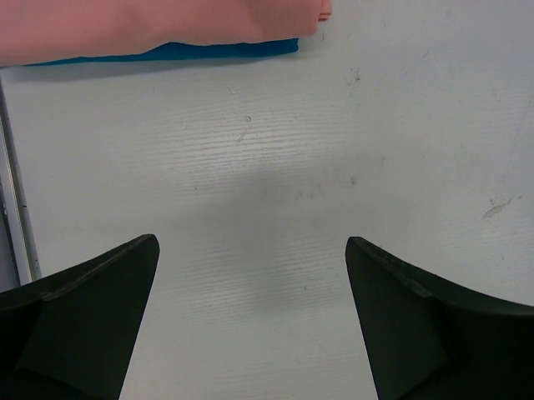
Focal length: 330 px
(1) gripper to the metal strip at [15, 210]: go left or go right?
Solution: left
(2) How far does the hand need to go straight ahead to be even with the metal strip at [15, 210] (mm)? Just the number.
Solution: 89
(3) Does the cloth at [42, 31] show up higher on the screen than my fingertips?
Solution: yes
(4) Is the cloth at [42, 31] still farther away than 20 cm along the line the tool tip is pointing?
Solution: no
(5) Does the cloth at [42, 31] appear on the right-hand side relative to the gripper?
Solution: no
